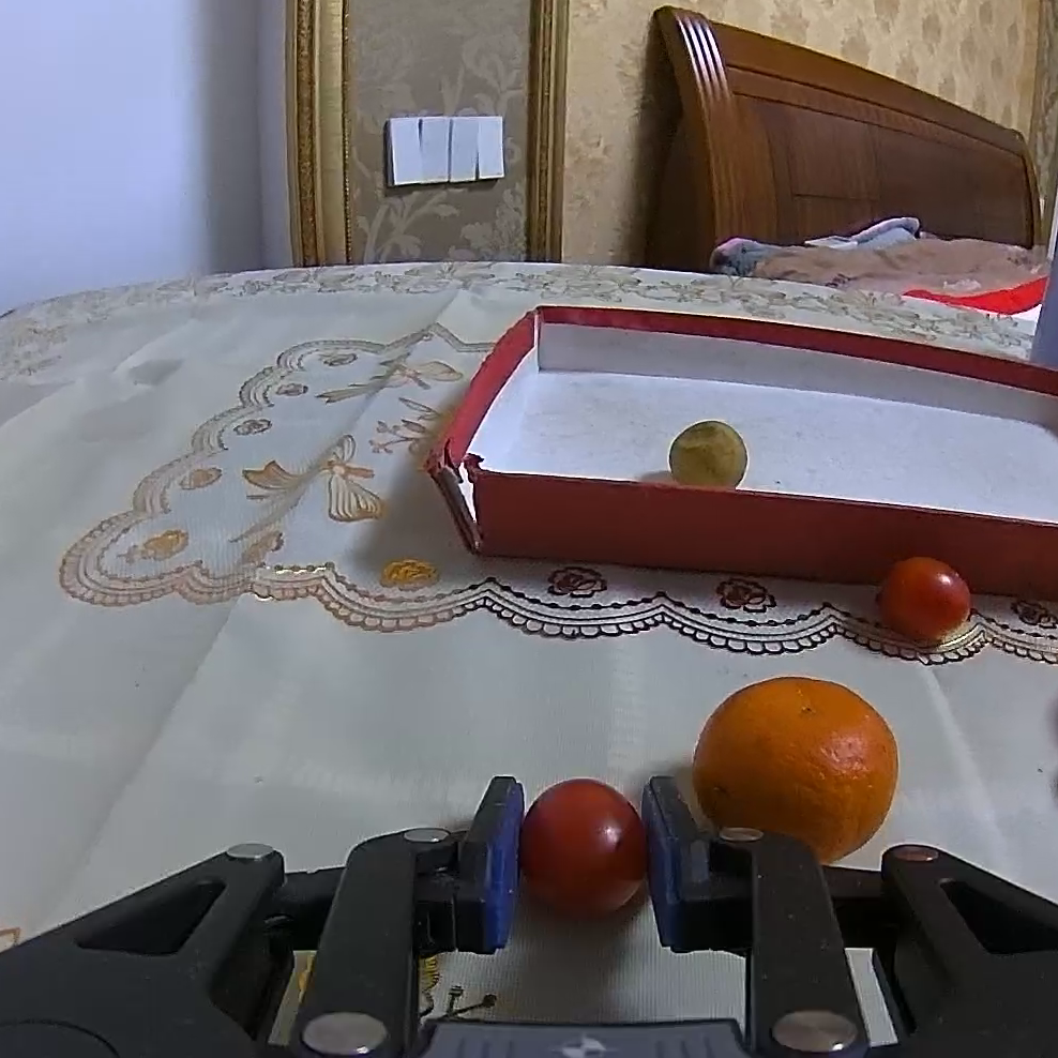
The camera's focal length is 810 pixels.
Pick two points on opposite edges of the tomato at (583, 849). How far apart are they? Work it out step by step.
Real size: about 2.5 cm
Edge pixels: (583, 779), (583, 918)
Apparent size = 918 - 779 = 139 px
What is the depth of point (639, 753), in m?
0.192
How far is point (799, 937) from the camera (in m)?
0.077
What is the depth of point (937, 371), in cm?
39.4
